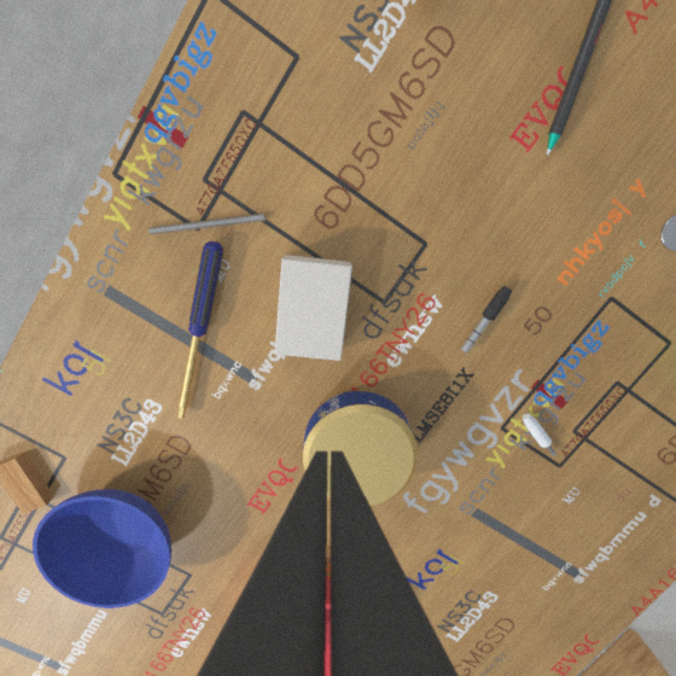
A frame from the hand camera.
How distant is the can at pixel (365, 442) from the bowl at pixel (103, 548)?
roughly 24.6 centimetres

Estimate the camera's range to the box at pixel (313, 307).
roughly 28.7 centimetres

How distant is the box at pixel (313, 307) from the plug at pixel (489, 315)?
roughly 12.9 centimetres

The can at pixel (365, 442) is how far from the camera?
roughly 30.9 centimetres

